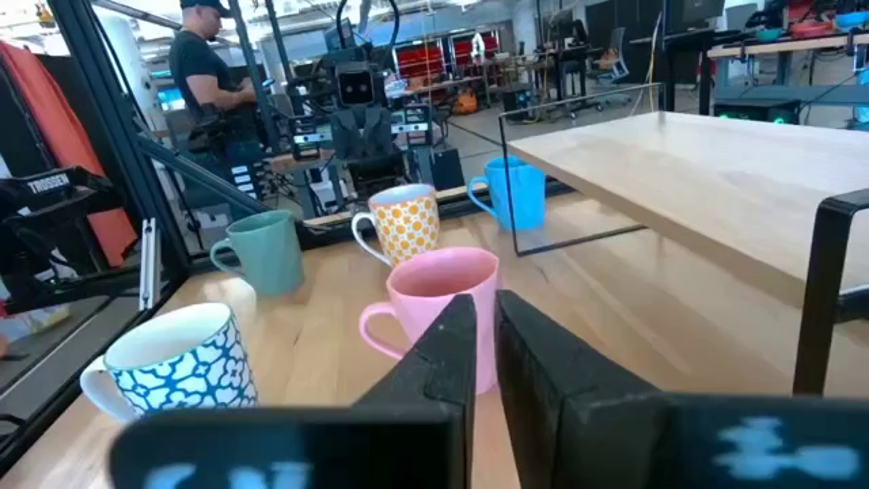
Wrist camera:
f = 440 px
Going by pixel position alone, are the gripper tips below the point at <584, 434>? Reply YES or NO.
NO.
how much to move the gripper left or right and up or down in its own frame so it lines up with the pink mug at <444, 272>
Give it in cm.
Aligning the claw with the pink mug at <444, 272> in gripper coordinates takes 0.2 cm to the left and 8.8 cm down.
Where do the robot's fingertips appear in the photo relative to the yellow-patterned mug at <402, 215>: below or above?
In the photo, the robot's fingertips are below the yellow-patterned mug at <402, 215>.
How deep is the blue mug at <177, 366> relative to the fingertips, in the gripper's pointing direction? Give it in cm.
Something like 15.1 cm.
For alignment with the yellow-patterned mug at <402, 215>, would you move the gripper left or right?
Should be left.
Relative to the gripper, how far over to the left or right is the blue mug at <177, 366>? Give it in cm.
18.3 cm to the left to line up with the blue mug at <177, 366>.
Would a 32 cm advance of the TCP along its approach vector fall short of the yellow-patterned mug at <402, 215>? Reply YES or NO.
YES
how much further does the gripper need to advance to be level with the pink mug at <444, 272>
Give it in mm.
The pink mug at <444, 272>: 226 mm.
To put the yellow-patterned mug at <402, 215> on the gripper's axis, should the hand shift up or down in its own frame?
To aim directly at the yellow-patterned mug at <402, 215>, the end effector must shift, in its own frame, down.
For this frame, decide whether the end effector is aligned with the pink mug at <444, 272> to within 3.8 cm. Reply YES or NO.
NO
